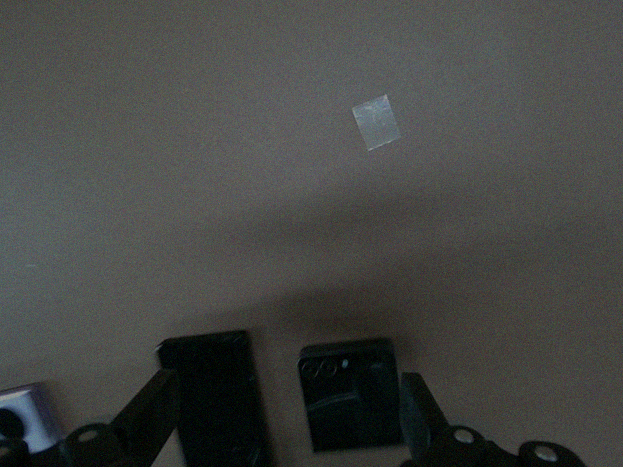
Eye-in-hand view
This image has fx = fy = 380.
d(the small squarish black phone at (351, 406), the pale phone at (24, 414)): 26 cm.
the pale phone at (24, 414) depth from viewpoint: 30 cm.
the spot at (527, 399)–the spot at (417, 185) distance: 18 cm.
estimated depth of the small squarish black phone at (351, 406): 28 cm.
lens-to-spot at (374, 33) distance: 24 cm.
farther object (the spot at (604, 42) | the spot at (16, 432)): The spot at (16, 432).
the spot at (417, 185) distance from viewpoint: 25 cm.
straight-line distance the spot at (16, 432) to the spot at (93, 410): 6 cm.
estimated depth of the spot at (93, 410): 31 cm.
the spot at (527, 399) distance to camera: 28 cm.
